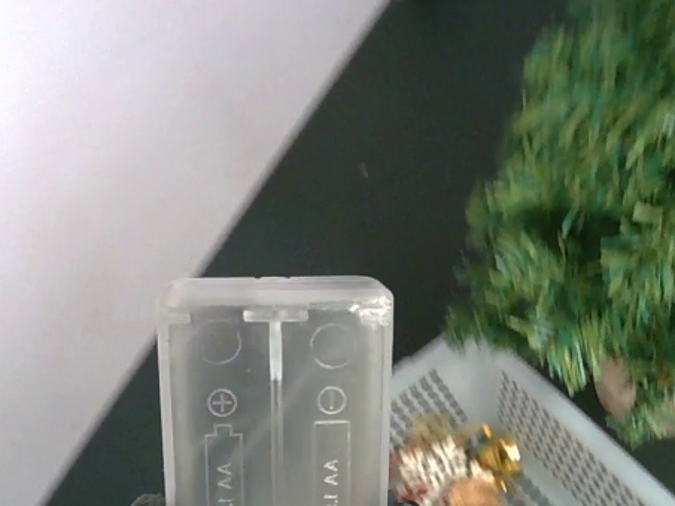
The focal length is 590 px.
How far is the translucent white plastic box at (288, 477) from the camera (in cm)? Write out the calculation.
Actual size ≈ 3.2 cm
Edge pixels: (166, 477), (386, 477)
Apparent size = 386 - 166 = 220 px
Distance from the camera = focal length * actual size / apparent size = 590 * 3.2 / 220 = 8.6 cm
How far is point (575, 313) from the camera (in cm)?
27.7
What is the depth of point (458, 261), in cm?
62.7
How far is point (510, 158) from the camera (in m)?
0.281
